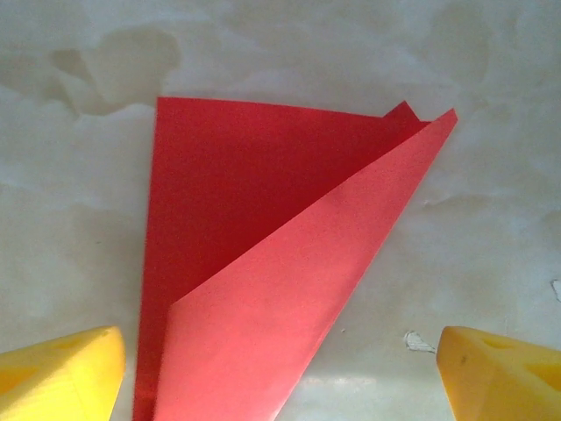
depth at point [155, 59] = 10.7cm
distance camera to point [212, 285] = 10.4cm
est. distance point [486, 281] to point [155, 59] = 12.8cm
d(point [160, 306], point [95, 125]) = 6.1cm
